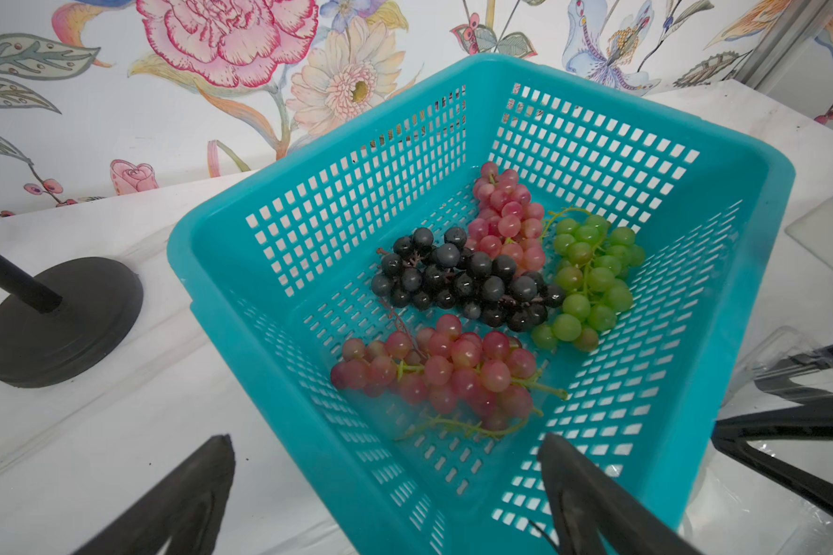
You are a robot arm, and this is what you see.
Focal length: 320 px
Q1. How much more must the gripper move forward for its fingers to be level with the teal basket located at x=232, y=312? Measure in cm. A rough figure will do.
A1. 7 cm

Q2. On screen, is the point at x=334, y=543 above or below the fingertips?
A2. below

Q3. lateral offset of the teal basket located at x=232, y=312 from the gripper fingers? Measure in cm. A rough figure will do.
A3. left 8 cm

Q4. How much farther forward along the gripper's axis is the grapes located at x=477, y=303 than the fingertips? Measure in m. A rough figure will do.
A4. 0.15 m

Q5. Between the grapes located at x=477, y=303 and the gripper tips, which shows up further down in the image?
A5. the gripper tips

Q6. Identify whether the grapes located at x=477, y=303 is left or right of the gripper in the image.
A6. right

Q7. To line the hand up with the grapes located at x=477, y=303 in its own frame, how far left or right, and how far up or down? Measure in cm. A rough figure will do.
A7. right 7 cm; down 4 cm

